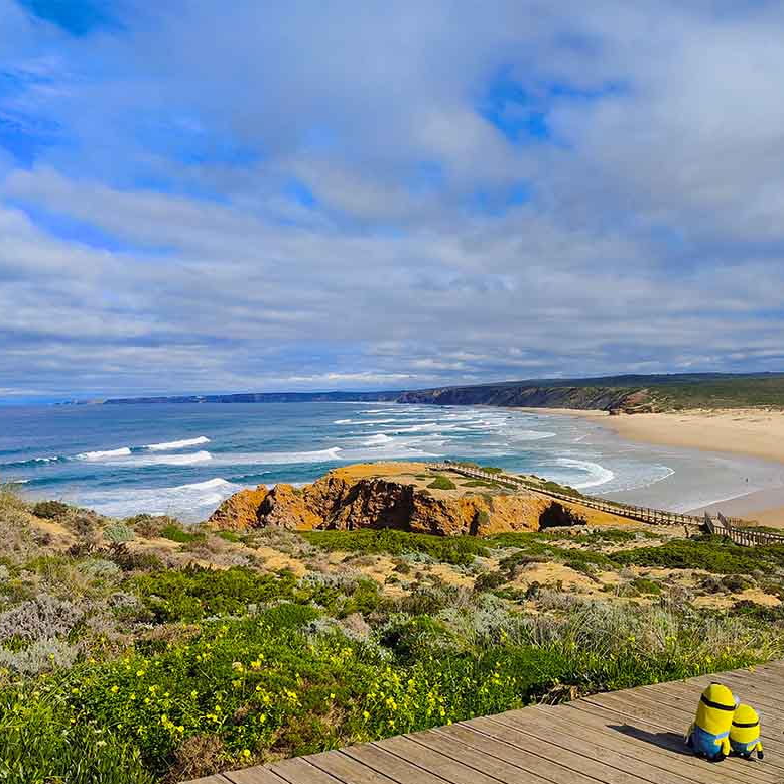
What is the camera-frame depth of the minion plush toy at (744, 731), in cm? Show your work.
Opposite edges: (742, 702), (747, 759)
True size across the view ≈ 34.9 cm
Apparent size = √((747 - 742)² + (759 - 702)²) = 57 px
Focal length ≈ 670 px
Distance from the camera = focal length × true size / apparent size = 670 × 34.9 / 57 = 410.2 cm
